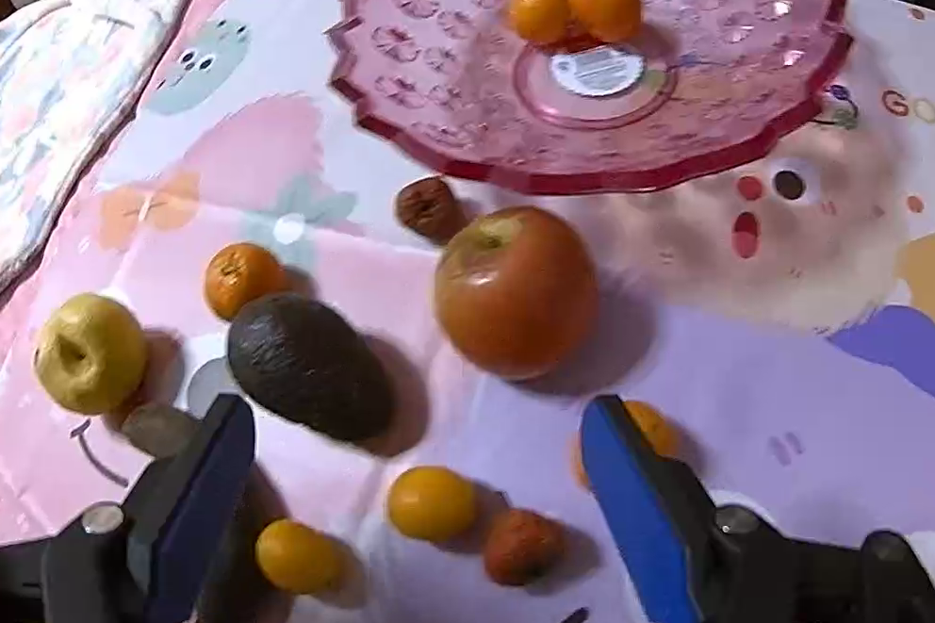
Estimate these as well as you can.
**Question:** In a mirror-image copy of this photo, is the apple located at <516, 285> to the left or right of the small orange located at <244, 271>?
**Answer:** Left.

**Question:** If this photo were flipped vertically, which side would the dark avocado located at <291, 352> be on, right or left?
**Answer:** Left.

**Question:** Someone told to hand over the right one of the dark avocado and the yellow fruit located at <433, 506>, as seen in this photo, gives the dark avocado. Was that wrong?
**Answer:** Yes.

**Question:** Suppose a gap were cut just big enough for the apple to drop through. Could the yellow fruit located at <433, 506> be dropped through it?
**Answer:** Yes.

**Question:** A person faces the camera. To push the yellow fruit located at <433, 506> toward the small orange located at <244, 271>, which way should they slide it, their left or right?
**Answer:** Right.

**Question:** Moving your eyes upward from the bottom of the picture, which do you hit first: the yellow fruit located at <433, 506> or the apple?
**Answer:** The yellow fruit.

